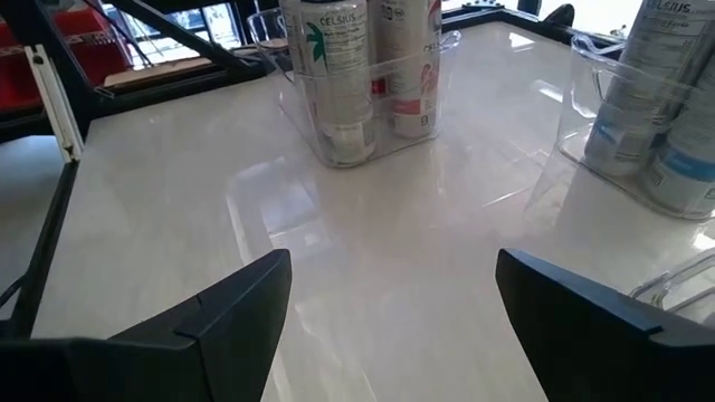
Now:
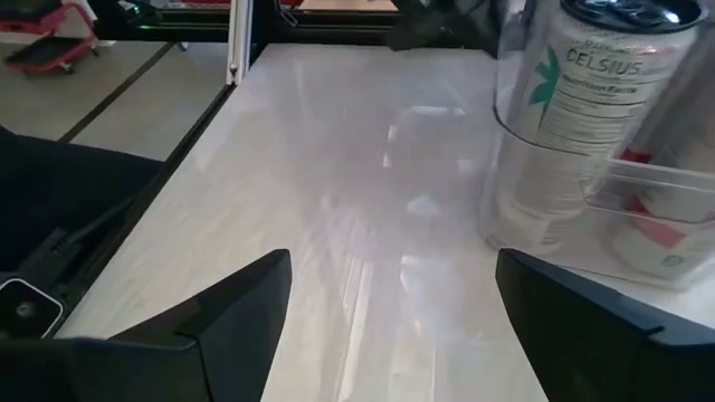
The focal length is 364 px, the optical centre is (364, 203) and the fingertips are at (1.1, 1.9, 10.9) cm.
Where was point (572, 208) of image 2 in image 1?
[368, 111]
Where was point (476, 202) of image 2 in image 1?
[309, 145]
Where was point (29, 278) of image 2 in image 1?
out of view
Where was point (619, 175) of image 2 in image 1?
[375, 75]
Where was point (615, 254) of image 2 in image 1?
[399, 135]
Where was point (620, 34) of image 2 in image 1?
[334, 2]
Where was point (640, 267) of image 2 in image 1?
[416, 134]
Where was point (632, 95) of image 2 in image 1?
[359, 32]
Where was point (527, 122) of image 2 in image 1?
[319, 68]
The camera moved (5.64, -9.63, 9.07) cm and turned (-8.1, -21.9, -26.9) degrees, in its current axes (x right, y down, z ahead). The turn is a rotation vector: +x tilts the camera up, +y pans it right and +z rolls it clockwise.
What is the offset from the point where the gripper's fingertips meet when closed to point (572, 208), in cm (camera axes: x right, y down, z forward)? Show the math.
In image 1: (368, 111)
Lens distortion: small
Corrected for the turn = (368, 111) rotated by (8.1, 21.9, 26.9) degrees = (577, 91)
Disparity in y = 91 − 208 = -117 px
Pixels from centre = 91 − 203 = -112 px
Depth = (focal length × move down − pixels from centre × move ahead) ÷ disparity = (364 × (-9.63) − (-112) × 9.07) ÷ (-117) = (-3505.32 − (-1015.84)) ÷ (-117) = -2489.48 ÷ (-117) = 21.3 cm
Right of the camera = (x − centre x) × depth ÷ focal length = (572 − 364) × 21.3 ÷ 364 = 12.2 cm
Down from the camera = (y − centre y) × depth ÷ focal length = (208 − 203) × 21.3 ÷ 364 = 0.3 cm
Offset = (right, down, depth) − fingertips = (12.2, 0.3, 21.3) − (1.1, 1.9, 10.9) = (11.1, -1.6, 10.4) cm
Between the fingers? no
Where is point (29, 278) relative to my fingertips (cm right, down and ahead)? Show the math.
In image 1: out of view, so can't triangulate
Depth ≈ 22.5 cm
Right of the camera ≈ -21.0 cm
Down from the camera ≈ 4.7 cm
Offset = (right, down, depth) − fingertips = (-21.0, 4.7, 22.5) − (1.1, 1.9, 10.9) = (-22.1, 2.8, 11.6) cm
Between the fingers? no
